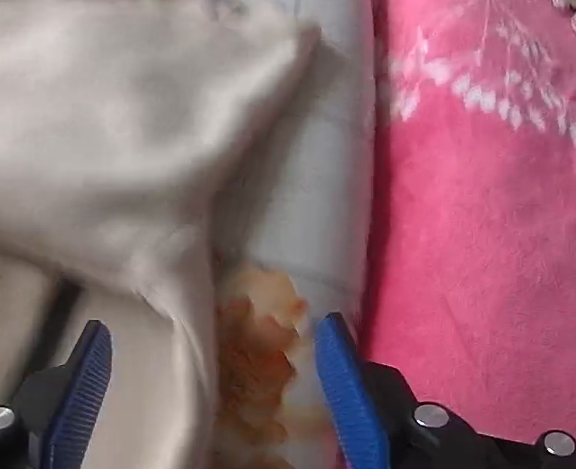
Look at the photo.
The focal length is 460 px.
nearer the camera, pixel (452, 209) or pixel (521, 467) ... pixel (521, 467)
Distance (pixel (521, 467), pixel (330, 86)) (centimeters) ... 24.7
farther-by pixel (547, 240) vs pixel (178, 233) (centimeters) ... 3.7
